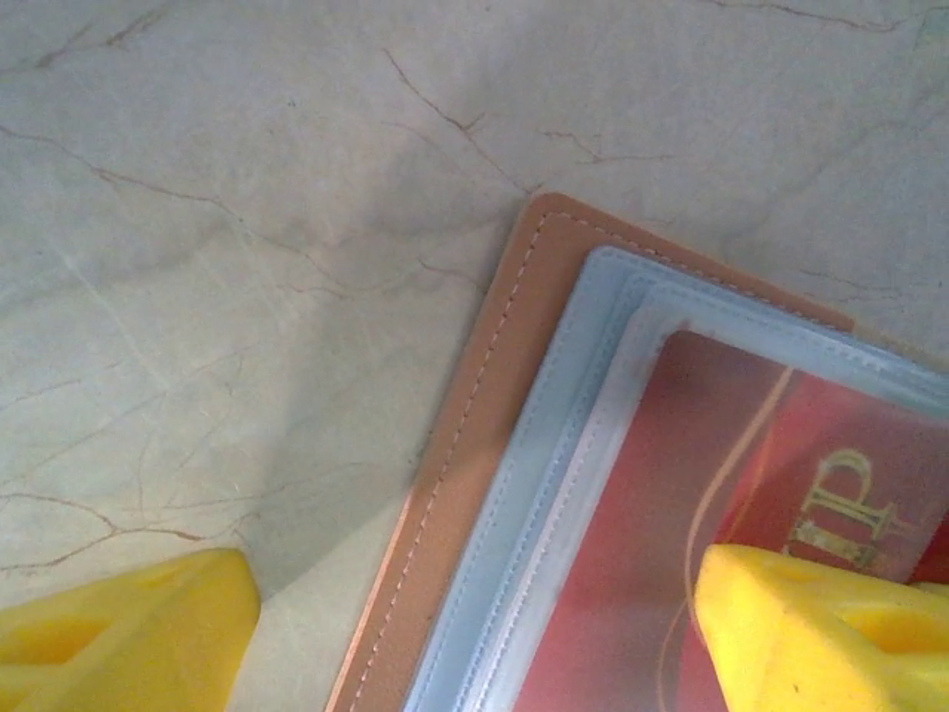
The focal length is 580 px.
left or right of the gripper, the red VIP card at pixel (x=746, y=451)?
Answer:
right
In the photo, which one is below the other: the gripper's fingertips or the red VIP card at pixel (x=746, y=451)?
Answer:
the gripper's fingertips
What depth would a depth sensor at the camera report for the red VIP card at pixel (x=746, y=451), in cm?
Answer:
9.5
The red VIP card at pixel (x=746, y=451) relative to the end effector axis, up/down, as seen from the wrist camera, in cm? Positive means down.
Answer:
-1.7
